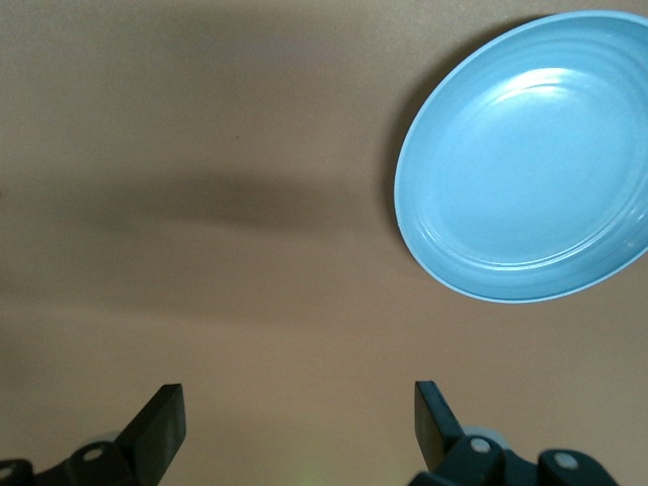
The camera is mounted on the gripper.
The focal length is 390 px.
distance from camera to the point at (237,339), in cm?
36.7
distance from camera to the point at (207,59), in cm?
25.0
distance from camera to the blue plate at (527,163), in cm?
27.1
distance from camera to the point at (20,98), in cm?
26.6
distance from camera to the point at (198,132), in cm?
27.3
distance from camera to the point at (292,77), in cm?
25.4
